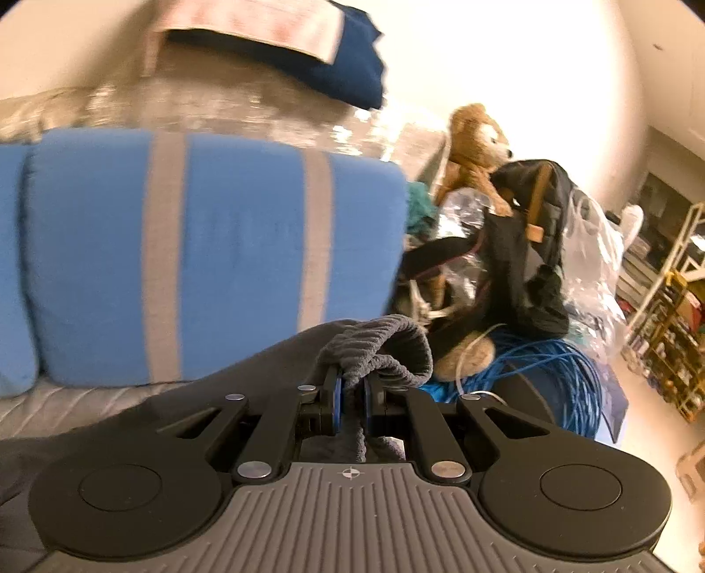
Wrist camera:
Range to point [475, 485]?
5.7 cm
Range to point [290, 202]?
42.4 cm
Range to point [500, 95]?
76.8 cm
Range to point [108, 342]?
34.5 cm
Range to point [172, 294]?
37.4 cm
